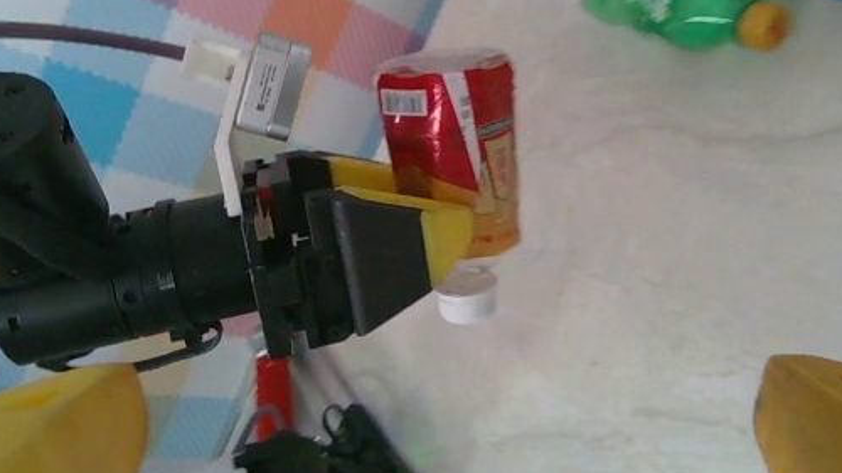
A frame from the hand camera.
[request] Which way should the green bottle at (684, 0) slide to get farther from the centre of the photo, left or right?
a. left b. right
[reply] b.
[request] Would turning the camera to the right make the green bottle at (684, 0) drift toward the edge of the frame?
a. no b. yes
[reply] a.
